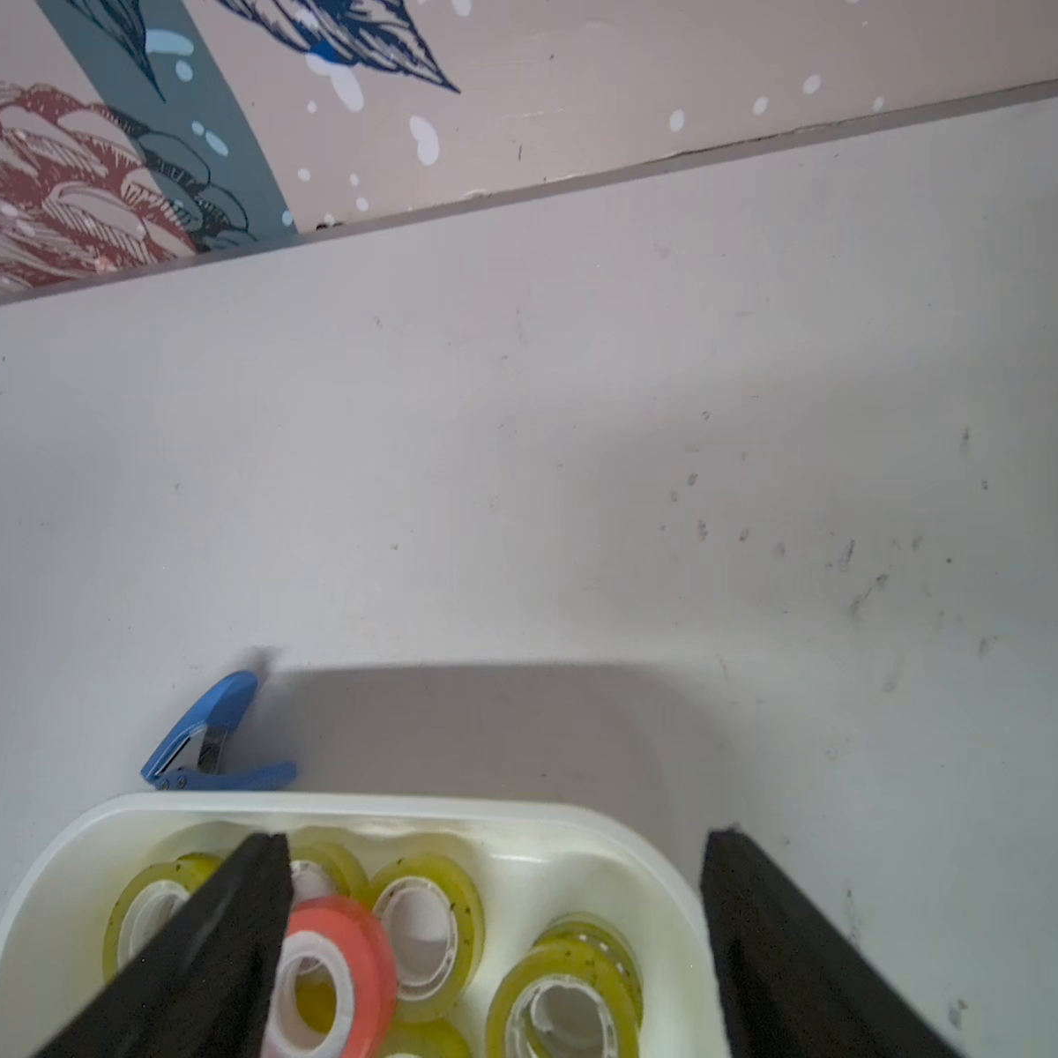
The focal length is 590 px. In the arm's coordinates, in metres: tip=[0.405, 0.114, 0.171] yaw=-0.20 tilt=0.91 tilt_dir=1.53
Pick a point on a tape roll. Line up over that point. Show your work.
Tape roll: at (426, 897)
Where the gripper would land: (558, 841)
Offset right in the picture ≈ -0.059 m
Offset up in the picture ≈ -0.022 m
Picture right, in the arm's axes = (cos(yaw), sin(yaw)) = (cos(-0.20), sin(-0.20)) = (0.980, -0.199)
Picture up, in the arm's axes = (-sin(yaw), cos(yaw)) = (0.199, 0.980)
Move = offset right × picture right + offset up × picture up = -0.059 × (0.980, -0.199) + (-0.022) × (0.199, 0.980) = (-0.062, -0.010) m
Target = tip + move = (0.405, 0.114) + (-0.062, -0.010) = (0.343, 0.104) m
Distance to move = √((-0.062)² + (-0.010)²) = 0.063 m
Lined up before moving (within 0.02 m)? 0.063 ≥ 0.02, so no
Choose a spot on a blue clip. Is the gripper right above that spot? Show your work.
Blue clip: at (214, 718)
Where the gripper would land: (558, 841)
Offset right in the picture ≈ -0.159 m
Offset up in the picture ≈ 0.042 m
Picture right, in the arm's axes = (cos(yaw), sin(yaw)) = (cos(-0.20), sin(-0.20)) = (0.980, -0.199)
Picture up, in the arm's axes = (-sin(yaw), cos(yaw)) = (0.199, 0.980)
Move = offset right × picture right + offset up × picture up = -0.159 × (0.980, -0.199) + 0.042 × (0.199, 0.980) = (-0.147, 0.073) m
Target = tip + move = (0.405, 0.114) + (-0.147, 0.073) = (0.258, 0.187) m
Distance to move = √((-0.147)² + 0.073²) = 0.164 m
Lined up (within 0.02 m)? 0.164 ≥ 0.02, so no
